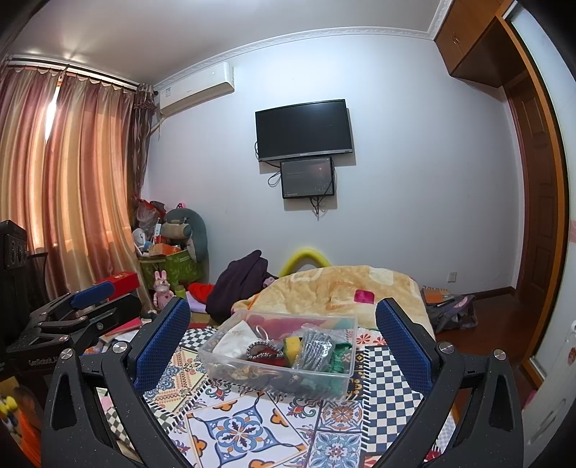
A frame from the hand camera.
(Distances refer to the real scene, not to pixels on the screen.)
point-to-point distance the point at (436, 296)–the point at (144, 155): 10 feet.
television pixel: (304, 130)
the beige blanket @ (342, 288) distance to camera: 3 feet.
